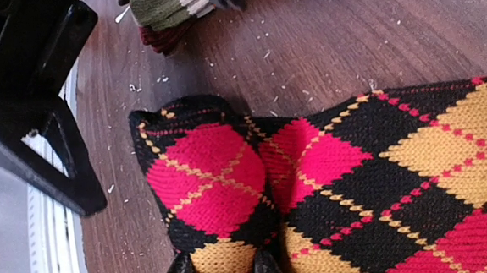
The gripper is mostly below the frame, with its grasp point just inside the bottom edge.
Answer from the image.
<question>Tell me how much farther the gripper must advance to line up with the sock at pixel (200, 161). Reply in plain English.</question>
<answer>The along-axis distance from the fingertips to the sock at pixel (200, 161) works out to 0.3 inches.</answer>
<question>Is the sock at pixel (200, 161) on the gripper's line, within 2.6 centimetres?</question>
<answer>no</answer>
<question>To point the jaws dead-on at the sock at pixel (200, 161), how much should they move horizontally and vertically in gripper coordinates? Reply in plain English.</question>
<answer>The alignment correction needed for the sock at pixel (200, 161) in the gripper's frame is 0.3 inches to the left and 1.6 inches up.</answer>
